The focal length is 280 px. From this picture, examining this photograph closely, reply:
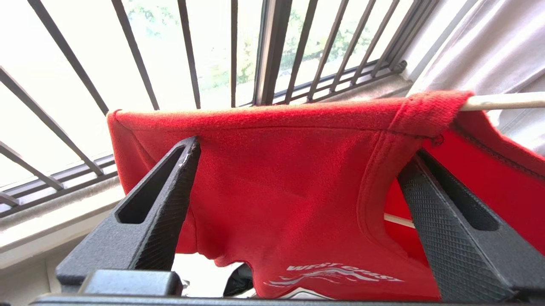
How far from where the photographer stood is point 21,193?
0.917m

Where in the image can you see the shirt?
[276,182]

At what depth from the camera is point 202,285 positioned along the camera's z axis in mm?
856

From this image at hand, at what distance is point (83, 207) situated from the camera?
98.8cm

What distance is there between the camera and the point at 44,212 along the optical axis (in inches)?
37.65

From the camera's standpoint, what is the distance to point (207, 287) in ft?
2.807
